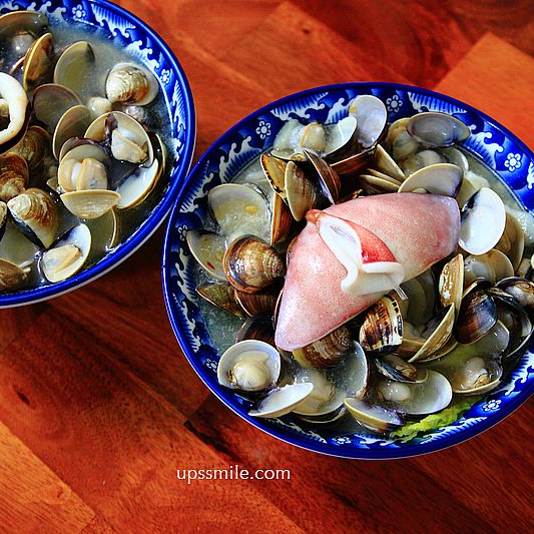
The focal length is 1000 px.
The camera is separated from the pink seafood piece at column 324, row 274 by 48.3 centimeters.
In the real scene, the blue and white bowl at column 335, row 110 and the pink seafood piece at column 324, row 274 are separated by 11.1 centimeters, point to point.
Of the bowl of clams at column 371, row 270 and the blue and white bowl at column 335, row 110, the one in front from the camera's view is the bowl of clams.
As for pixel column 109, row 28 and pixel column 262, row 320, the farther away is pixel column 109, row 28.
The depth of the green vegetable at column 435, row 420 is 47.9 centimeters.
